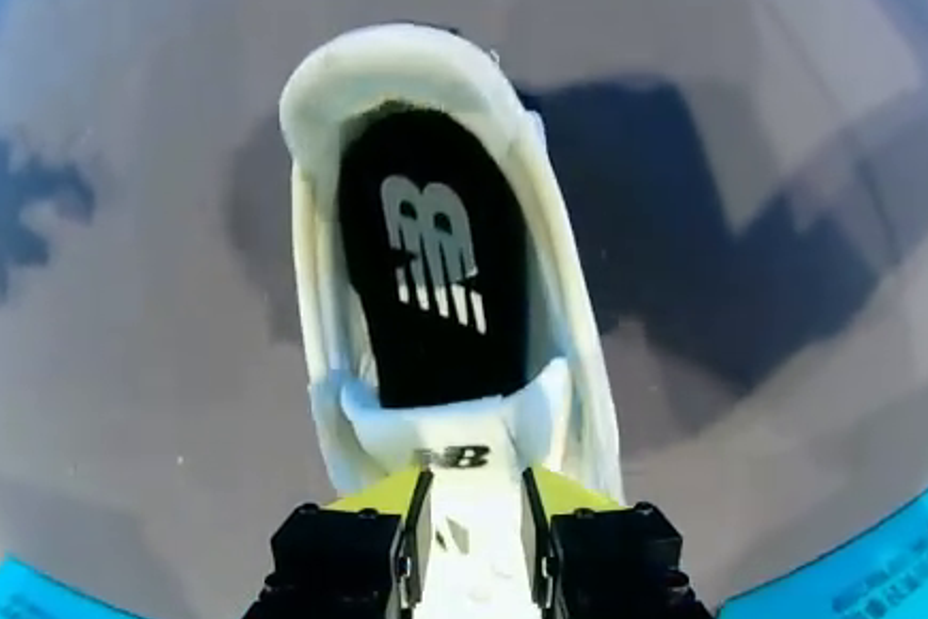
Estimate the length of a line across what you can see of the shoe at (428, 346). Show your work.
Real size ≈ 7.6 cm
Edges: (310, 372), (592, 312)
Size in pixels = √((592 − 310)² + (372 − 312)²) = 288 px
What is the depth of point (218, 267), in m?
0.191
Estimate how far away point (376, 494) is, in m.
0.093
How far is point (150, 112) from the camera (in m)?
0.173
